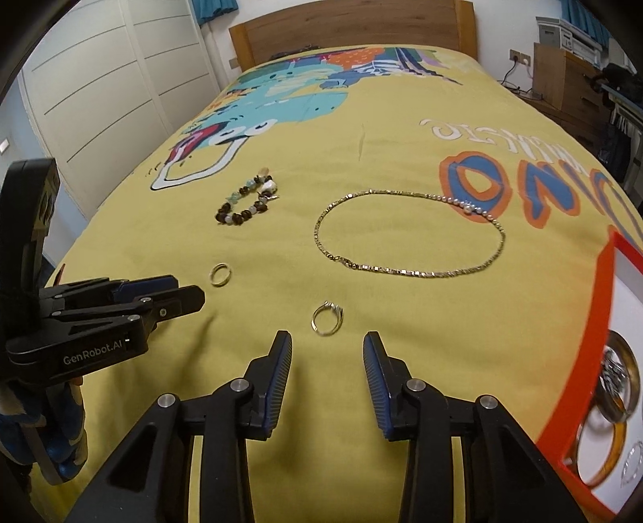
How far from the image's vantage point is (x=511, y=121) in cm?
31.1

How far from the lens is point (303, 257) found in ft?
0.605

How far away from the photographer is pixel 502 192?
0.190 metres

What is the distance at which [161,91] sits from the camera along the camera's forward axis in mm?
902

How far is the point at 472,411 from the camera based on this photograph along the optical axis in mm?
63

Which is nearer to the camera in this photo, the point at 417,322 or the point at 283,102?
the point at 417,322

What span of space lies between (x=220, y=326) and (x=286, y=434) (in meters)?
0.090

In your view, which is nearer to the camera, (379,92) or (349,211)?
(349,211)

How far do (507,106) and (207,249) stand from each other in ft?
2.378

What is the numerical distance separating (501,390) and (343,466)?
9.7 centimetres

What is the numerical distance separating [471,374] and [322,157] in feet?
0.857

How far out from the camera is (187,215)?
26.5 centimetres

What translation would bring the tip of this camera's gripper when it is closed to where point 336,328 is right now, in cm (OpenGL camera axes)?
(0.4, 0.4, -1.7)

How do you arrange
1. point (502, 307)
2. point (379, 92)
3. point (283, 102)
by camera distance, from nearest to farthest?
point (502, 307), point (379, 92), point (283, 102)

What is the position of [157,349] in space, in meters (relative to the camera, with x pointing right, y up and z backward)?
(-0.144, -0.063, -0.166)

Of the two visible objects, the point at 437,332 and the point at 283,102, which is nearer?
the point at 437,332

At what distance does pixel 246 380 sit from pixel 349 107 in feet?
1.584

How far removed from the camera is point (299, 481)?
9.7 centimetres

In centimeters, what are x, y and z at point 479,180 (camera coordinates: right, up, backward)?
(15.4, 9.6, -20.4)

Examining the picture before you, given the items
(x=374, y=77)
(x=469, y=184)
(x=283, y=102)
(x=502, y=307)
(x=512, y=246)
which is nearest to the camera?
(x=502, y=307)

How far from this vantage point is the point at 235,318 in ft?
0.549

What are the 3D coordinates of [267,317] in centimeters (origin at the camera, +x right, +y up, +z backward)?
(-4.1, -2.9, -16.2)

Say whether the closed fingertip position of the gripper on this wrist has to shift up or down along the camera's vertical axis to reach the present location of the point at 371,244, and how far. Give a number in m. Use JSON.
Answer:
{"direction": "up", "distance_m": 0.059}

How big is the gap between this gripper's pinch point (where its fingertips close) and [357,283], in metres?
0.049

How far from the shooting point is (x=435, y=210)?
19.0 centimetres

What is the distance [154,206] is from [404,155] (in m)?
0.370

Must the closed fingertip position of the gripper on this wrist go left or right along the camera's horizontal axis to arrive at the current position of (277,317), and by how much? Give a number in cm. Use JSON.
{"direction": "left", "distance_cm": 3.5}
